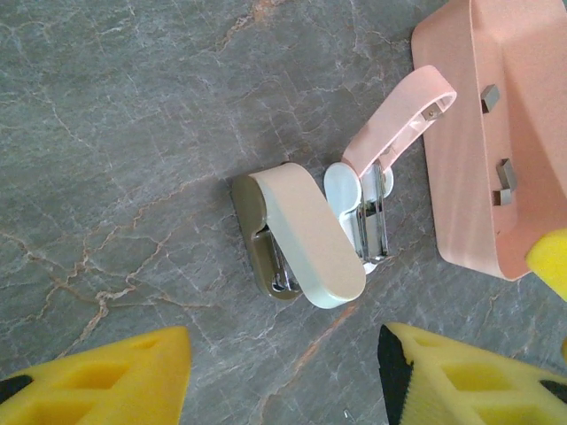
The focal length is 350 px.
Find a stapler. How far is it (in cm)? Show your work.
Location: (298, 245)
Endpoints: (277, 166), (319, 306)
Span in pixels = √((319 − 277)² + (306 − 166)²) = 146 px
Physical span ≈ 6.0 cm
Depth = focal length × physical span / span in pixels = 350 × 6.0 / 146 = 14.4 cm
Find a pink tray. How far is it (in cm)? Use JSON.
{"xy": [505, 43], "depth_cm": 28.0}
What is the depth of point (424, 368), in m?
0.066
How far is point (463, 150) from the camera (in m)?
0.207
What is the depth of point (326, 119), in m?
0.192
